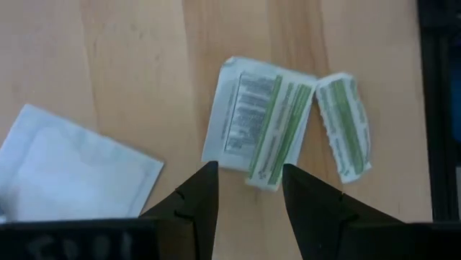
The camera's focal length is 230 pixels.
- which is further from the gripper's fingertips, the narrower green strip or the green-striped packet at [278, 133]? give the object's name. Return JSON.
- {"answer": "narrower green strip"}
- Compared with the gripper, is the plain white packet at [72, 170] farther left? Return JSON.
- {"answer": true}
- Image-space vertical direction of the plain white packet at [72, 170] relative to the narrower green strip: up or down? Return JSON.
- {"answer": "down"}
